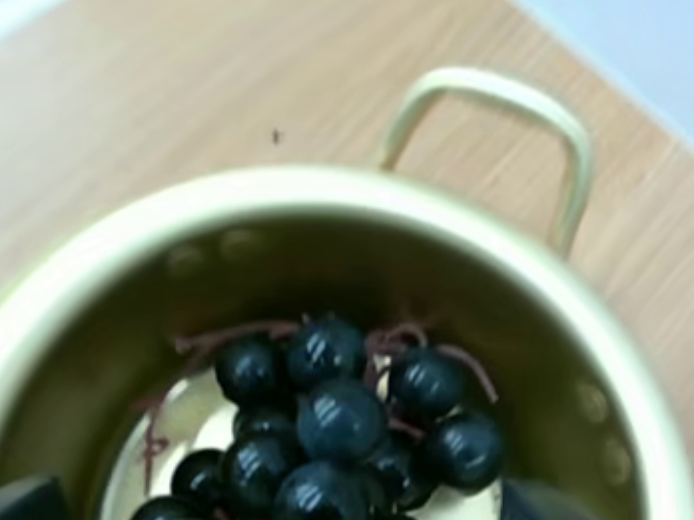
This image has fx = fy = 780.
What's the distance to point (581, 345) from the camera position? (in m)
Roughly 0.178 m.
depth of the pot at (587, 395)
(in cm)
Roughly 18.1 cm.
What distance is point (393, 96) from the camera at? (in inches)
Roughly 11.6 in.
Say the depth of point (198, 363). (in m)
Roughly 0.230 m.
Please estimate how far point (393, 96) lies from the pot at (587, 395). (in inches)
Roughly 6.0 in.
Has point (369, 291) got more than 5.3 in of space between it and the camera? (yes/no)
Yes.
